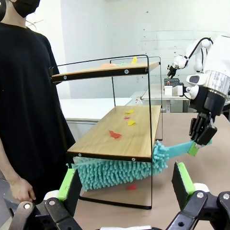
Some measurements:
pixel (175, 119) depth from viewpoint: 38.0 inches.
measured depth of the red scrap at (114, 135): 18.1 inches.
depth to pixel (118, 49): 138.7 inches.
